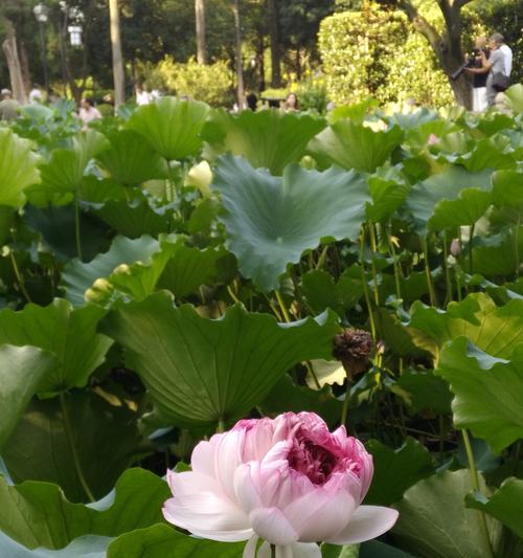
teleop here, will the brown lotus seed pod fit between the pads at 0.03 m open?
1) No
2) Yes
1)
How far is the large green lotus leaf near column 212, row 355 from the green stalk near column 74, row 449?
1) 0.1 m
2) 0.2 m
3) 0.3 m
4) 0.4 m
4)
